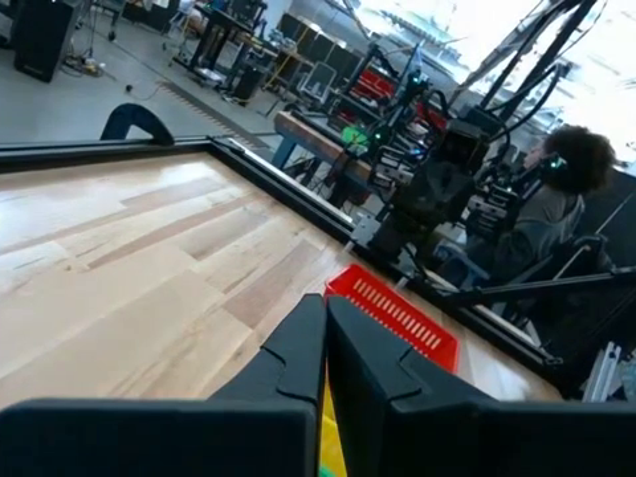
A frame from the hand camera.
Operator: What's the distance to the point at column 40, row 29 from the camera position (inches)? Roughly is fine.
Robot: about 118 in
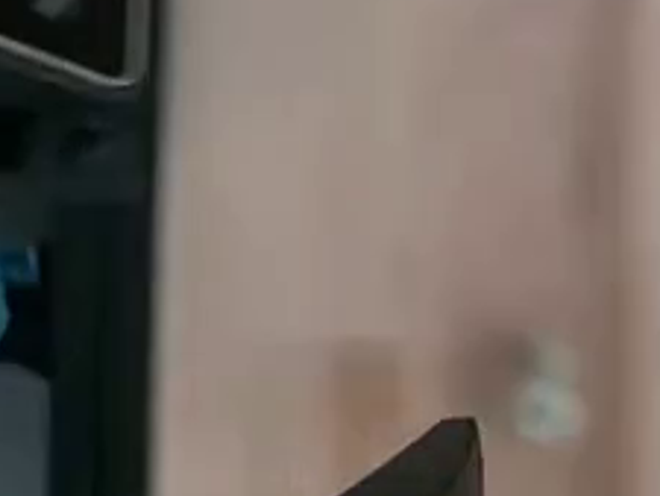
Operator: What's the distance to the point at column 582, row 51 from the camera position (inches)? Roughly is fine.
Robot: about 7 in
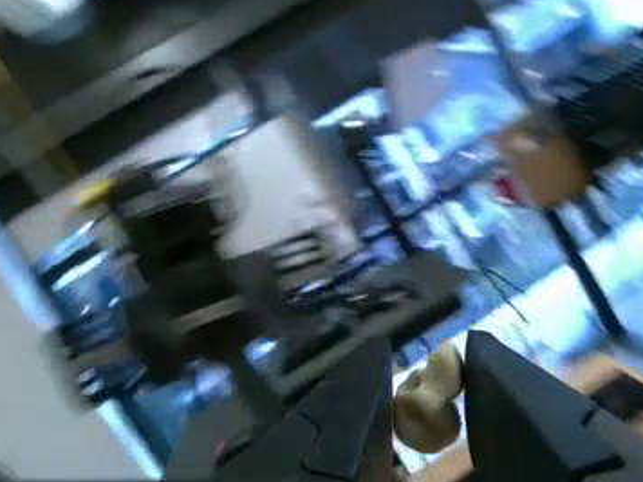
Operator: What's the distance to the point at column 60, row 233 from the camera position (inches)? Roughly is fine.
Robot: about 140 in
